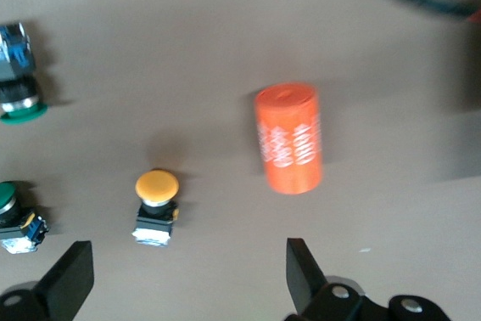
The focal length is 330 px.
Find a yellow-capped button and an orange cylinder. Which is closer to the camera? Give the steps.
Yellow-capped button: pixel (157, 186), depth ≈ 30.8 cm
Orange cylinder: pixel (286, 106), depth ≈ 23.8 cm
Comparison: 23.8 < 30.8
Closer: orange cylinder
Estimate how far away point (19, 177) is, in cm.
34.9
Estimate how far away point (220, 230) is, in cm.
36.1
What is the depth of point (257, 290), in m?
0.41
